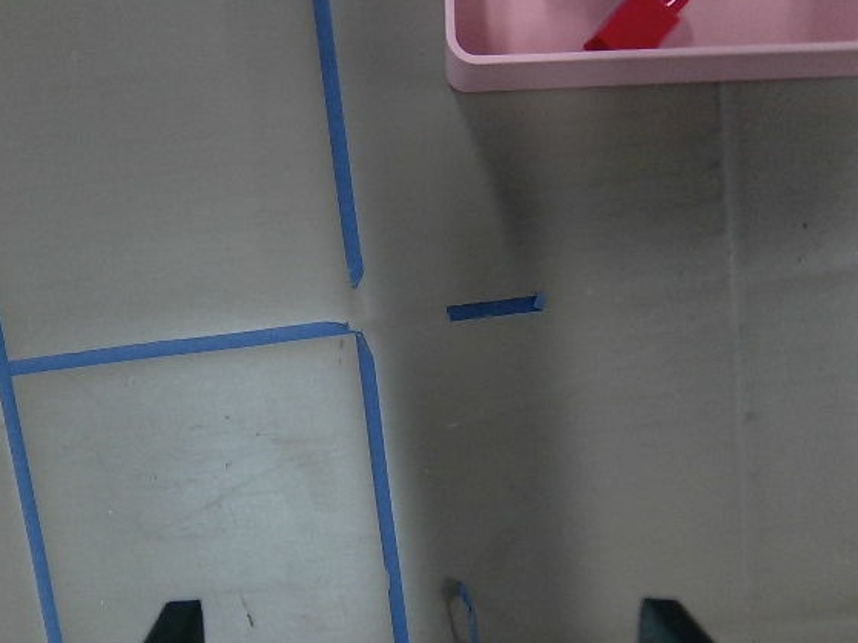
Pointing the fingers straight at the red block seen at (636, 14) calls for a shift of 13.6 cm to the right and 22.2 cm up.
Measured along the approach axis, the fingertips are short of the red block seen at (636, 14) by 27.0 cm.
